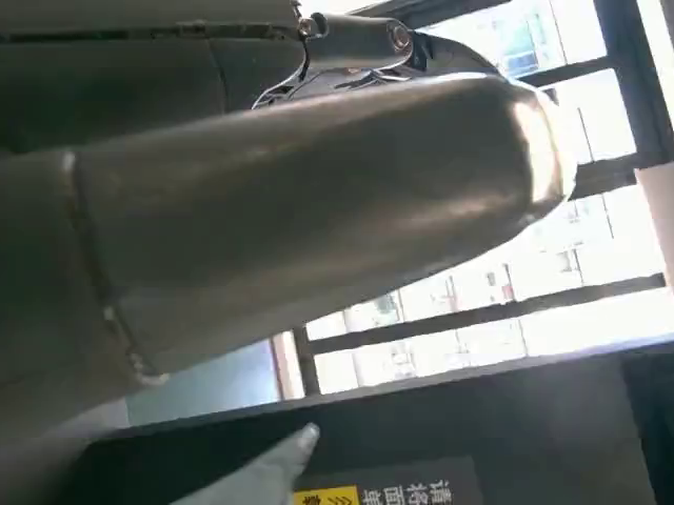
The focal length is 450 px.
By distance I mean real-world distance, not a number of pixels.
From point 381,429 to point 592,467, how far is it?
0.422 ft

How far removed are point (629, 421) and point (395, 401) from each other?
0.14m

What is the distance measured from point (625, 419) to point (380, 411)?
0.15m

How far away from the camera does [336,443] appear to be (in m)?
0.29

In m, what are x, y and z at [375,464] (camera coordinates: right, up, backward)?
(0.025, -0.135, -0.285)

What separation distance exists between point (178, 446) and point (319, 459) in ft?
0.34

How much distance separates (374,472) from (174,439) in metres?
0.14

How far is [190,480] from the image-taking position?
0.32 metres

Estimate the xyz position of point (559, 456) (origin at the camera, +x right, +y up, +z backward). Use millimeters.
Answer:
(135, -123, -259)

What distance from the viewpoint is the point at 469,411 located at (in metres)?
0.28

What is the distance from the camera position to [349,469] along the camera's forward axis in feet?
0.95

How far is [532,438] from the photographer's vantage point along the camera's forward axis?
0.867 ft

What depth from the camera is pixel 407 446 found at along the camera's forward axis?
28.2 cm

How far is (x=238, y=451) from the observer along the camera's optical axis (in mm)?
311

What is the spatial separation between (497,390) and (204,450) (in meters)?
0.20

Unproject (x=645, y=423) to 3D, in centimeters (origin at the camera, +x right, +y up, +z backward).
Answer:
(18.4, -10.3, -25.1)

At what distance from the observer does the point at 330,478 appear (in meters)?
0.29

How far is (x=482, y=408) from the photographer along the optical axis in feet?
0.90
